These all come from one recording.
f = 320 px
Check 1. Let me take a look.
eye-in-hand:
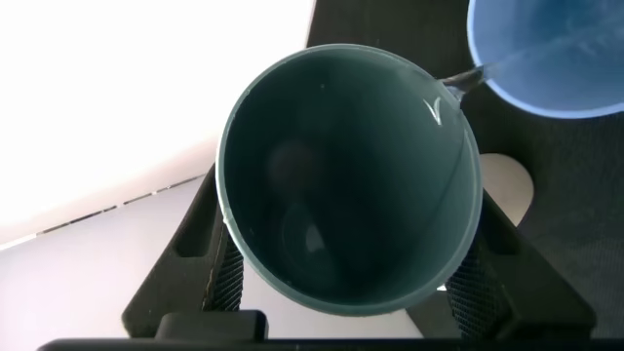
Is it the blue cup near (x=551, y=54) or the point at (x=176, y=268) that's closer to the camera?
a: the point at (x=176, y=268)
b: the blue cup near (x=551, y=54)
a
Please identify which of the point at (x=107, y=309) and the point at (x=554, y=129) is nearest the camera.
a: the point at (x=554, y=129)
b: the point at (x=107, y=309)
a
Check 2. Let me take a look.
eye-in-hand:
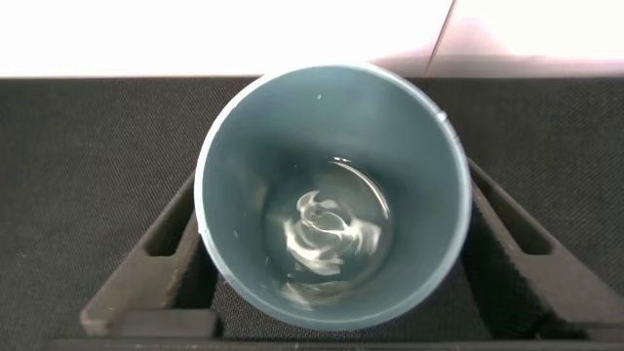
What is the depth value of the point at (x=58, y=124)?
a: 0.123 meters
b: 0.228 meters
b
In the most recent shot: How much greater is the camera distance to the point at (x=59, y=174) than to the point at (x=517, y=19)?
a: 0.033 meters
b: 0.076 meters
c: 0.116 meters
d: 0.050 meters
d
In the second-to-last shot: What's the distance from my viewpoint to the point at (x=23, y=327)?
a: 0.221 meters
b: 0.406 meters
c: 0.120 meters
b
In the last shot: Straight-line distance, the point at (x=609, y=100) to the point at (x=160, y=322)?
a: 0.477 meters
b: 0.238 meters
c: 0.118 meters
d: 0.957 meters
b
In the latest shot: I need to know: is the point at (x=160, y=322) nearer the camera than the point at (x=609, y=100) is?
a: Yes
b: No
a
